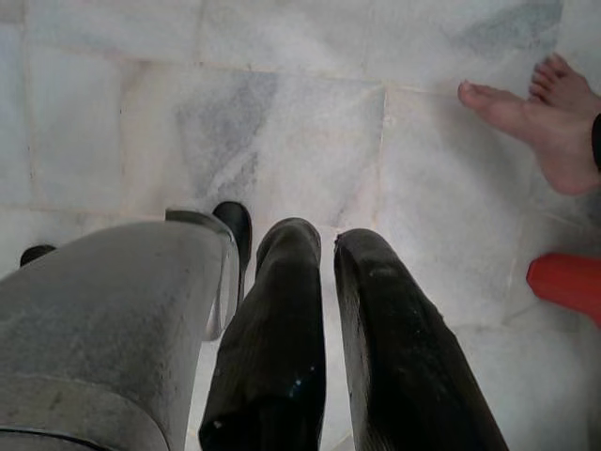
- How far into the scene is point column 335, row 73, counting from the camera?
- Along the camera's viewing axis, point column 335, row 73 is 613mm out.
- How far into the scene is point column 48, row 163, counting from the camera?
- Along the camera's viewing axis, point column 48, row 163 is 608mm out.
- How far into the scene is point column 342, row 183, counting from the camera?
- Along the camera's viewing axis, point column 342, row 183 is 631mm out.
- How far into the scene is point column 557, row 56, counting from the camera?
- Along the camera's viewing axis, point column 557, row 56 is 621mm out.
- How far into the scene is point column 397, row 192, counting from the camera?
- Along the camera's viewing axis, point column 397, row 192 is 636mm out.
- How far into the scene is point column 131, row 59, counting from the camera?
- Along the camera's viewing axis, point column 131, row 59 is 602mm out.
